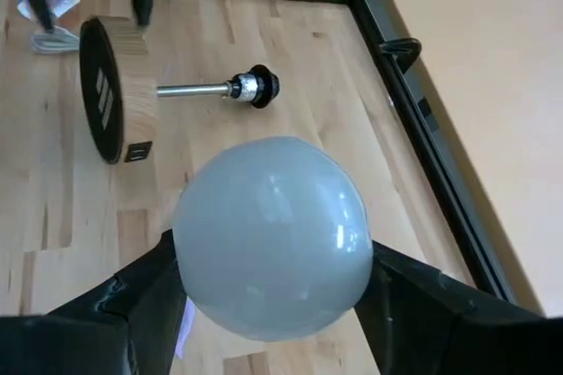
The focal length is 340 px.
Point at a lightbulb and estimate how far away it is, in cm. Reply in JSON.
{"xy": [273, 241], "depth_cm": 8.2}
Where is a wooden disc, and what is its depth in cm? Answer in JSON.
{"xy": [116, 66], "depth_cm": 27.0}
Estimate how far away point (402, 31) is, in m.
0.62
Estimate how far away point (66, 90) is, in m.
0.41
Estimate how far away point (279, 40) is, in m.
0.52
